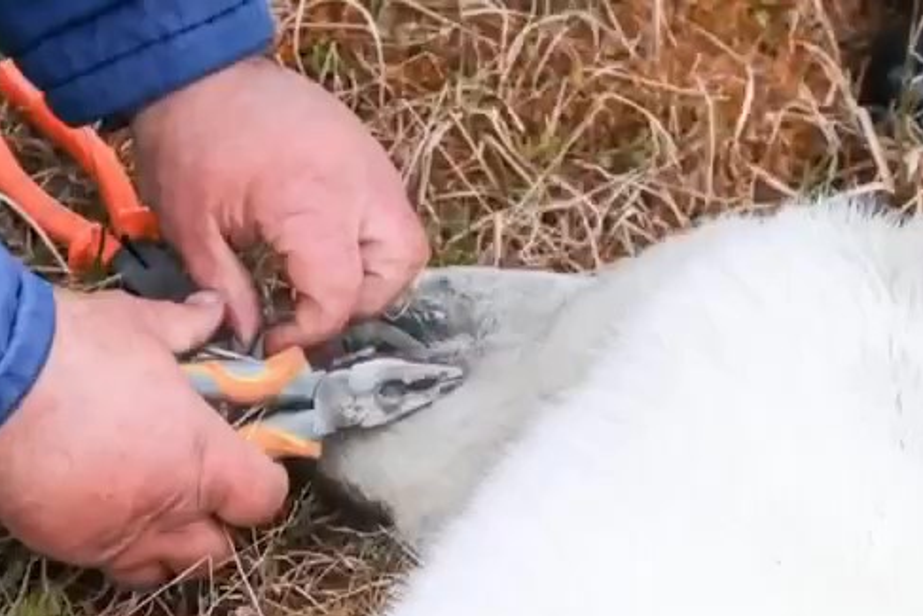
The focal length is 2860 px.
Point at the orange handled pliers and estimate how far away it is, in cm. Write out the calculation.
Pixel: (319, 395)
Edges: (203, 397), (457, 385)
Size in pixels = sqrt((457 - 203)**2 + (397 - 385)**2) = 254 px
Physical size ~ 8.6 cm
Distance from the camera = focal length * physical size / size in pixels = 2860 * 8.6 / 254 = 96.8 cm
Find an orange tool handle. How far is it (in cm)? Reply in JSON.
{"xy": [19, 181], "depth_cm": 106.9}
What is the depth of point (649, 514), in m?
0.805
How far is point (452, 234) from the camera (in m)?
1.110
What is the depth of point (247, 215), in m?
0.982
